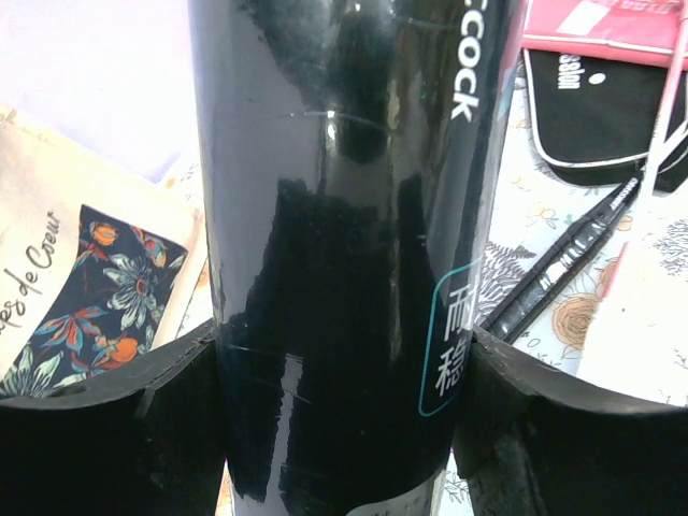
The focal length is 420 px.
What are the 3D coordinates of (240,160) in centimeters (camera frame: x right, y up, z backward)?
(-2.0, 1.9, -7.8)

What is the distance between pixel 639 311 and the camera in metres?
0.276

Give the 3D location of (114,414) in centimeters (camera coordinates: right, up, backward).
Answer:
(-3.8, -2.5, -6.7)

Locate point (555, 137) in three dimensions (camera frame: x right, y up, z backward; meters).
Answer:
(0.169, 0.101, -0.336)

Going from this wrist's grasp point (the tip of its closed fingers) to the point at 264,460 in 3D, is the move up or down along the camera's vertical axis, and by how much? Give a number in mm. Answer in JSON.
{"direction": "down", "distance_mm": 28}

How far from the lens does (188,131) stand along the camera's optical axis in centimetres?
65.9

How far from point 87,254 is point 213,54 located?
1.258 ft

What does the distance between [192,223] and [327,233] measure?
47.8cm

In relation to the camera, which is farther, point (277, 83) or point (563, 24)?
point (563, 24)

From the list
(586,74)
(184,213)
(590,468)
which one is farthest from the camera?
(184,213)

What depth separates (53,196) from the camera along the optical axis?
1.224ft

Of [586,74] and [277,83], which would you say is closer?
[277,83]

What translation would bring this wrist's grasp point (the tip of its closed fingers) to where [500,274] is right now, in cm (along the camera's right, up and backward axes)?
(12.5, 0.9, -18.2)

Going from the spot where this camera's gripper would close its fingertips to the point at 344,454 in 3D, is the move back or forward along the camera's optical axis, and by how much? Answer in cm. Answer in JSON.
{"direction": "back", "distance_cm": 5.7}

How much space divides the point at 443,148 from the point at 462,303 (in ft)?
0.115

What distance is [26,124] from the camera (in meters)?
0.367

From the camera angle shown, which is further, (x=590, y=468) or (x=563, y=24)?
(x=563, y=24)

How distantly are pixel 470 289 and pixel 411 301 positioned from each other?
0.018m

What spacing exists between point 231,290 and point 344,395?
0.106 ft

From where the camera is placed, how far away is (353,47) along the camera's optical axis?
0.066 meters

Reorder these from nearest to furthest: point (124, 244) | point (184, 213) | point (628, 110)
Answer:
point (628, 110) → point (124, 244) → point (184, 213)

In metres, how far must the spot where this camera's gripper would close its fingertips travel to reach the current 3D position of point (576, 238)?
0.212

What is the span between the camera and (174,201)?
49.5cm

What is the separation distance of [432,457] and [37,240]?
1.236ft

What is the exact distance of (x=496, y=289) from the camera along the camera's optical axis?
32.9 cm

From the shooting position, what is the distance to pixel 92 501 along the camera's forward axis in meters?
0.065

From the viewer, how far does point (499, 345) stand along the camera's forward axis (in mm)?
106
